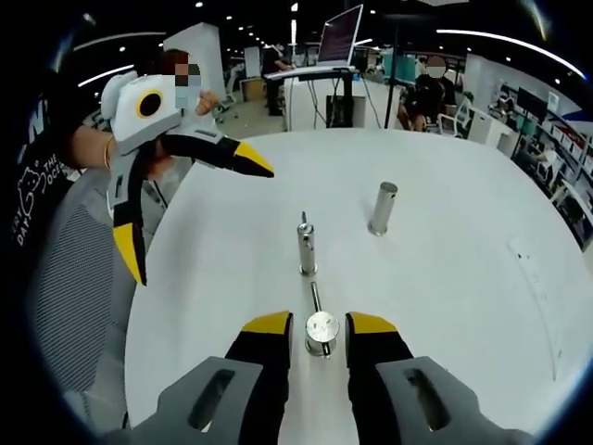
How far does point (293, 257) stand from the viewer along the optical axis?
0.215m

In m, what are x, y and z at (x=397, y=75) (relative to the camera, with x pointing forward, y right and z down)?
(1.154, 0.734, -1.258)

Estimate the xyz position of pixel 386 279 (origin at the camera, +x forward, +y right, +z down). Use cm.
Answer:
(19.0, 8.2, 5.6)

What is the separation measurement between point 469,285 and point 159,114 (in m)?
0.381

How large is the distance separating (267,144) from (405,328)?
447mm

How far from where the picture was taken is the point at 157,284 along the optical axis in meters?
0.185

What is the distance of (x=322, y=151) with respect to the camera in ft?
1.273

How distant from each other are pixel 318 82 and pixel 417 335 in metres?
1.981

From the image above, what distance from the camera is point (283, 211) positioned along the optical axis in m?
0.266

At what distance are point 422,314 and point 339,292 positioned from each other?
0.091m

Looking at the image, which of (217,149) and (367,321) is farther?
(217,149)

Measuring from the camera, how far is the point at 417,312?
160 mm

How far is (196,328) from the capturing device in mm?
154

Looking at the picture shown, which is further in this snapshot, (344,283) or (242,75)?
(242,75)

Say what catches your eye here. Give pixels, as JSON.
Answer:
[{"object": "screen", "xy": [339, 32]}]

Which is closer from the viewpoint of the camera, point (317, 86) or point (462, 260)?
point (462, 260)

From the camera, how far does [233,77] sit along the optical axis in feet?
10.441

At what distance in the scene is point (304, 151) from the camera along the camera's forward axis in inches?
15.38
